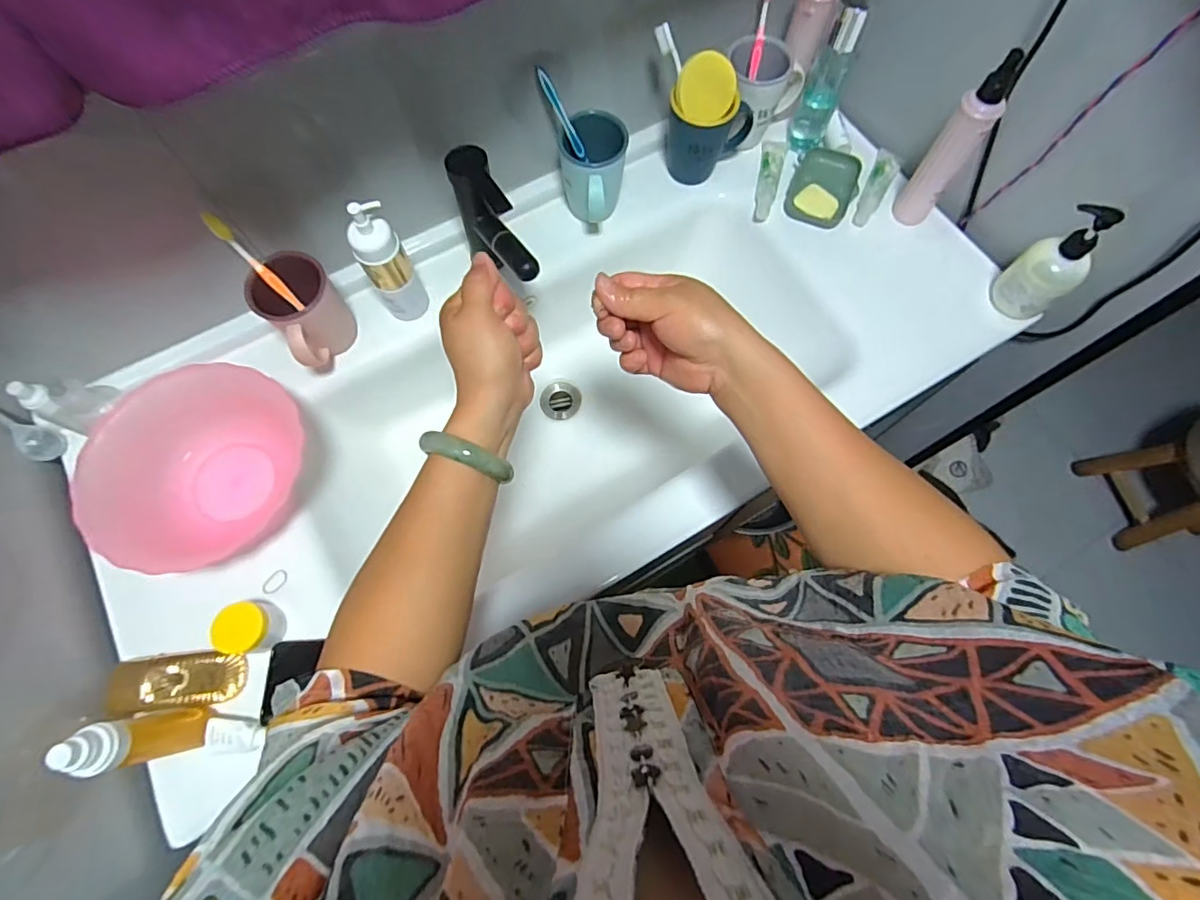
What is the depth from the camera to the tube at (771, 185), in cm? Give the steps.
Edge pixels: (775, 140), (763, 222)
Physical size across the view ≈ 11.5 cm
Size in the image = √((775 - 763)² + (222 - 140)²) = 83 px
Focal length ≈ 540 px
Distance from the camera = focal length × physical size / size in the image = 540 × 11.5 / 83 = 74.8 cm
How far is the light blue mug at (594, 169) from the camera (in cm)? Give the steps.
Edge pixels: (594, 110), (594, 225)
Physical size across the view ≈ 14.5 cm
Size in the image = 225 - 110 = 115 px
Distance from the camera = focal length × physical size / size in the image = 540 × 14.5 / 115 = 68.1 cm
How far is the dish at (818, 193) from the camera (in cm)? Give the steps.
Edge pixels: (838, 150), (809, 224)
Physical size across the view ≈ 10.7 cm
Size in the image = √((838 - 809)² + (224 - 150)²) = 79 px
Distance from the camera = focal length × physical size / size in the image = 540 × 10.7 / 79 = 73.1 cm
